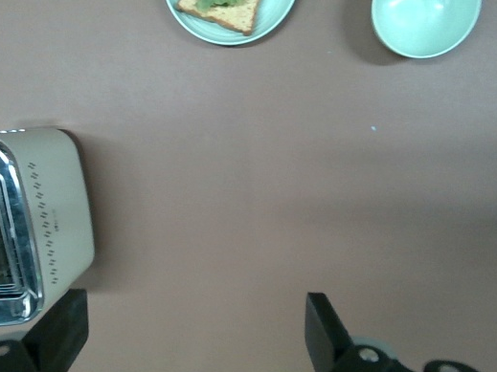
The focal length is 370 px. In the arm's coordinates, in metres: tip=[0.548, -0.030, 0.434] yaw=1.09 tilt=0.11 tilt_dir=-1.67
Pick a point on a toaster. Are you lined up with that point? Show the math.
Toaster: at (16, 185)
Going straight down, the gripper lands at: (241, 176)
Error right in the picture ~ -0.262 m
Error up in the picture ~ 0.017 m (measured in the arm's xy plane; from this camera angle, the point appears below the landing spot)
Picture right, in the arm's axes = (cos(yaw), sin(yaw)) = (cos(1.09), sin(1.09)) = (0.462, 0.887)
Picture up, in the arm's axes = (-sin(yaw), cos(yaw)) = (-0.887, 0.462)
Move = error right * picture right + error up * picture up = -0.262 * (0.462, 0.887) + 0.017 * (-0.887, 0.462) = (-0.136, -0.225) m
New position = tip + move = (0.548, -0.030) + (-0.136, -0.225) = (0.412, -0.255) m
Length of the move = sqrt((-0.136)**2 + (-0.225)**2) = 0.263 m
Lined up (within 0.02 m)? 0.263 >= 0.02, so no
